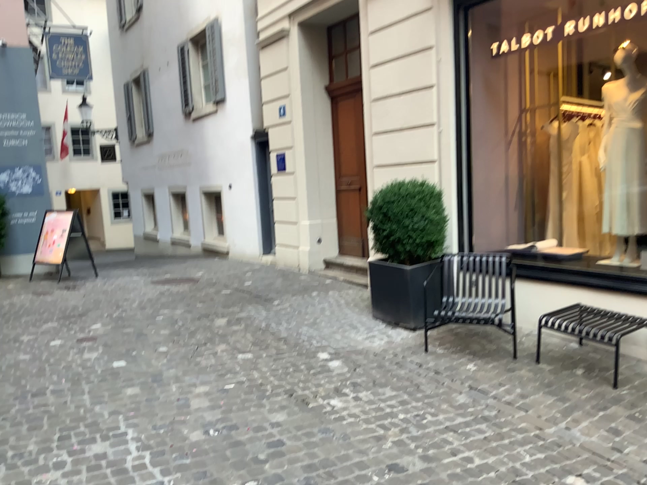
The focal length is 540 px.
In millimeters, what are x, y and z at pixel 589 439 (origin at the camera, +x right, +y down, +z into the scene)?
(1607, 1168, 3182)

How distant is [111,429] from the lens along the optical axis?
125 inches

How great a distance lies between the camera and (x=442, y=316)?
16.2 ft

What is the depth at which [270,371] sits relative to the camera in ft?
14.1

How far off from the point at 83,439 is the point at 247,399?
3.54 feet

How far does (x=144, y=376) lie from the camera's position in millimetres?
4125

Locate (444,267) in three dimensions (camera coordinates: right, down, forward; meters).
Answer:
(1.16, 0.23, 4.91)

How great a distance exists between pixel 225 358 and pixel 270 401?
40.9 inches

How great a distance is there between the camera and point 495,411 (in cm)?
356

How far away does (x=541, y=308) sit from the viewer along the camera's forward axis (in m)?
4.95

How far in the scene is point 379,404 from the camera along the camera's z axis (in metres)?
3.68

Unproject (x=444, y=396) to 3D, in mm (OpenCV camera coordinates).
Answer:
(903, 1096, 3818)

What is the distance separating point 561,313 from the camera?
449 centimetres

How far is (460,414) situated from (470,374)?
777 mm

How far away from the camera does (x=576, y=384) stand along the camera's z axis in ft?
13.0
